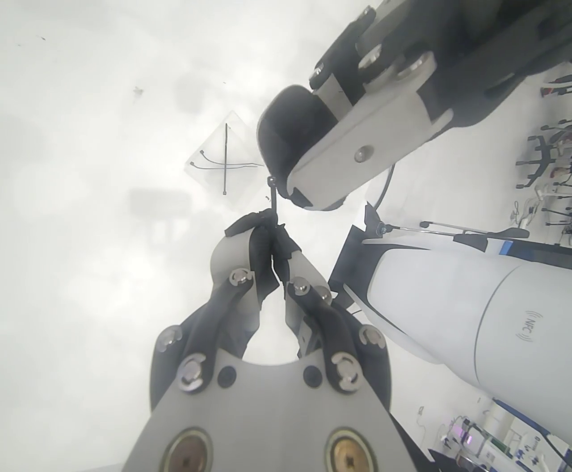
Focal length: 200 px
How far does the camera sit from the point at (63,389)? (in centimeters) 26.2 cm.
Does the point at (153,128) lie farther from the camera than the point at (262,361)? True or false? False.
For my depth test, please say which of the point at (372,230) and the point at (466,328) is the farther object. The point at (372,230).
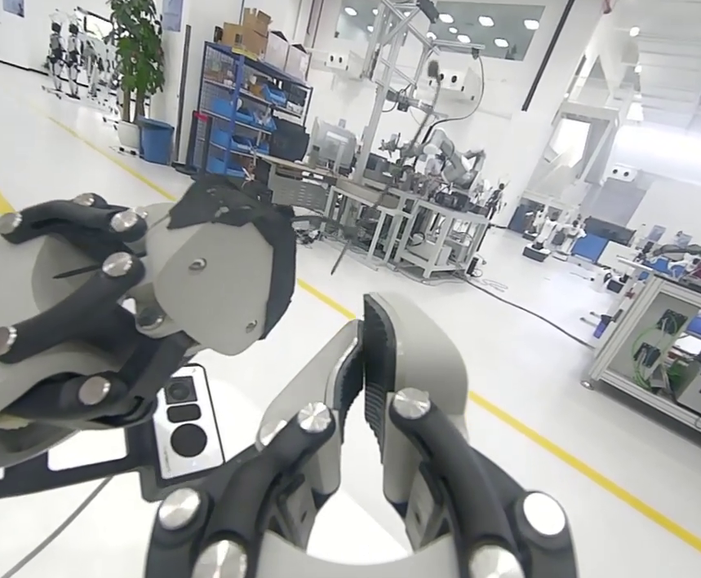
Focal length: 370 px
How far does the camera sit from the point at (85,84)? (in centimeters) 562.2 cm.
Does the point at (196,101) lie farther from the camera than the point at (363,380)? True or false? True.
For my depth test, please say which of the point at (485,201) and the point at (472,337) is the farther object. The point at (485,201).
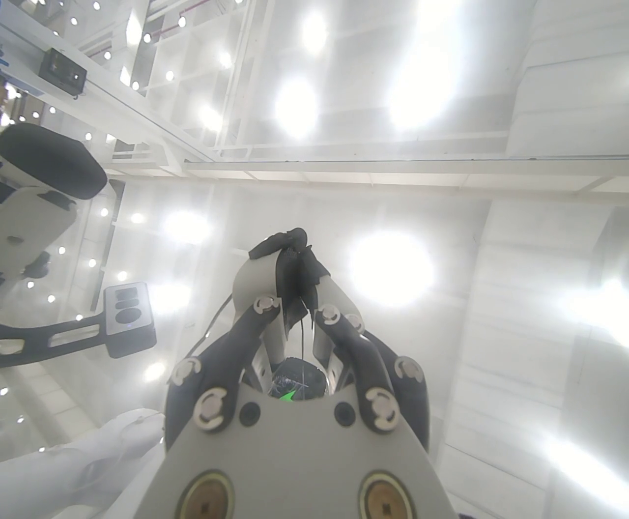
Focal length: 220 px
How far does the camera sit from the point at (104,405)? (in centimeters) 469.8 cm.
Does the point at (456,150) lie farther from the camera than the point at (156,127)? True or false? False.
For my depth test, please say which of the point at (71,28) and the point at (308,36) is the farther object. The point at (71,28).
